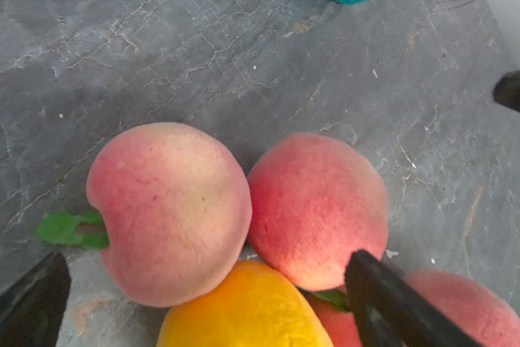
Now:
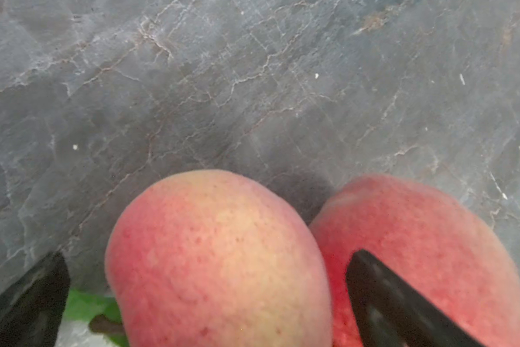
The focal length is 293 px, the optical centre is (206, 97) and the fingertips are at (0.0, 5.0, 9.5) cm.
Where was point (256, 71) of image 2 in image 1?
[206, 62]
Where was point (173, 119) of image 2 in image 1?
[139, 97]
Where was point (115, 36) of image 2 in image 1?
[92, 33]
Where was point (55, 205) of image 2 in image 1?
[45, 159]
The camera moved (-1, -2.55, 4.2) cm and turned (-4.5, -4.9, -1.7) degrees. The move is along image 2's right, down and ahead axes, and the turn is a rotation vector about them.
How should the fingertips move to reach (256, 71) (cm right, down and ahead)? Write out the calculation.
Match in image 1: (206, 62)
Lens distortion: small
Corrected for the turn = (206, 62) rotated by (4.5, 4.9, 1.7) degrees = (233, 39)
Shift in y = 39 − 71 = -32 px
Pixels from centre = 39 − 97 = -58 px
Depth = (focal length × move down − pixels from centre × move ahead) / shift = (293 × (-2.55) − (-58) × 4.2) / (-32) = (-747.15 − (-243.6)) / (-32) = -503.55 / (-32) = 15.7 cm
Right of the camera = (x − centre x) × depth / focal length = (256 − 206) × 15.7 / 293 = 2.7 cm
Down from the camera = (y − centre y) × depth / focal length = (71 − 97) × 15.7 / 293 = -1.4 cm
From the fingertips = (right, down, depth) − fingertips = (2.7, -1.4, 15.7) − (0.0, 5.0, 9.5) = (2.7, -6.4, 6.2) cm
Between the fingers? no
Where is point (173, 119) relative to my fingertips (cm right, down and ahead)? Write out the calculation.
Match in image 1: (139, 97)
Lens distortion: small
Corrected for the turn = (139, 97) rotated by (4.5, 4.9, 1.7) degrees = (165, 73)
Shift in y = 73 − 119 = -46 px
Pixels from centre = 73 − 97 = -24 px
Depth = (focal length × move down − pixels from centre × move ahead) / shift = (293 × (-2.55) − (-24) × 4.2) / (-46) = (-747.15 − (-100.8)) / (-46) = -646.35 / (-46) = 14.1 cm
Right of the camera = (x − centre x) × depth / focal length = (173 − 206) × 14.1 / 293 = -1.6 cm
Down from the camera = (y − centre y) × depth / focal length = (119 − 97) × 14.1 / 293 = 1.1 cm
From the fingertips = (right, down, depth) − fingertips = (-1.6, 1.1, 14.1) − (0.0, 5.0, 9.5) = (-1.6, -3.9, 4.6) cm
Between the fingers? no
